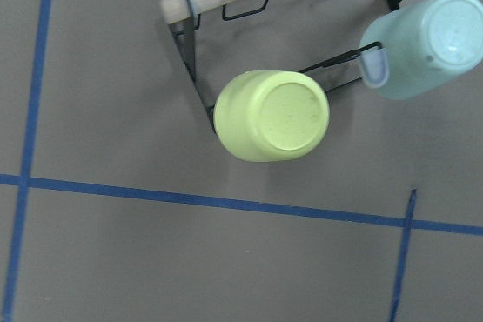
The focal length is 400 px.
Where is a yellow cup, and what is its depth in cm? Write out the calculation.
Location: (271, 114)
Edges: (271, 70), (271, 160)
Span in pixels = 160 - 70 = 90 px
Real span ≈ 5.9 cm
Depth = focal length * real span / span in pixels = 400 * 5.9 / 90 = 26.2 cm
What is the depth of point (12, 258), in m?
0.397
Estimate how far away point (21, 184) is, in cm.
39.5
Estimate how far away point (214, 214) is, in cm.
42.1
